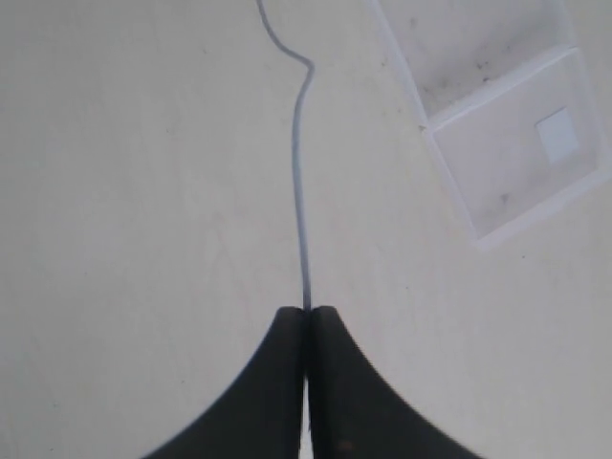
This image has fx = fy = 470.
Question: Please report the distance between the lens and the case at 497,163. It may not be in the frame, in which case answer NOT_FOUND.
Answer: Maybe 321 mm.

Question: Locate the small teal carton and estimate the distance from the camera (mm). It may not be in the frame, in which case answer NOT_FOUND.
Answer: NOT_FOUND

